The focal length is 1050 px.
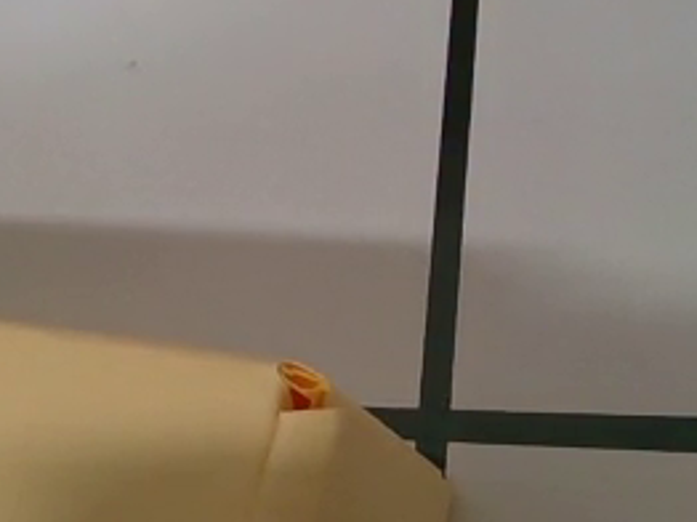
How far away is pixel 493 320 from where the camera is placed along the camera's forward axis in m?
0.132

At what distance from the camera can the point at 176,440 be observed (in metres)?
0.098

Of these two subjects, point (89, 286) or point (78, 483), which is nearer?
point (78, 483)

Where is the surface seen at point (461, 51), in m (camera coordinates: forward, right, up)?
(0.148, 0.015, 0.029)

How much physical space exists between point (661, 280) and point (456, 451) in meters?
0.031

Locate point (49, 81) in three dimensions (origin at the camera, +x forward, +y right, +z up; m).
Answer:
(0.175, -0.051, 0.031)

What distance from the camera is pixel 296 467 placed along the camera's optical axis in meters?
0.094

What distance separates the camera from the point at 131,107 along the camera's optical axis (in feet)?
0.545

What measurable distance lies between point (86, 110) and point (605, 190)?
0.084 m

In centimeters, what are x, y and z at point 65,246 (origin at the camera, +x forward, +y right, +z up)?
(16.0, -4.4, 0.2)

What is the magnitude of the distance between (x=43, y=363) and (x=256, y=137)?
0.195 feet

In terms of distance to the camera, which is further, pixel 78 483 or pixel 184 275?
pixel 184 275

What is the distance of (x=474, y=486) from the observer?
0.411ft

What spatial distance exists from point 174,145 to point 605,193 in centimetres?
6.5

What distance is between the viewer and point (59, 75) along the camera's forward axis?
0.174 m

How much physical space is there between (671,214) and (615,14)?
30 mm

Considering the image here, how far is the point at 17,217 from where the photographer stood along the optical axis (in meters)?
0.166

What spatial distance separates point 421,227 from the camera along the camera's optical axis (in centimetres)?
14.0

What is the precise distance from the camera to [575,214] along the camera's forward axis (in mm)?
133

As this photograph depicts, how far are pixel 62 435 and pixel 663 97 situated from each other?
84 mm

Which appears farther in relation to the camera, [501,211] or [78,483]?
[501,211]
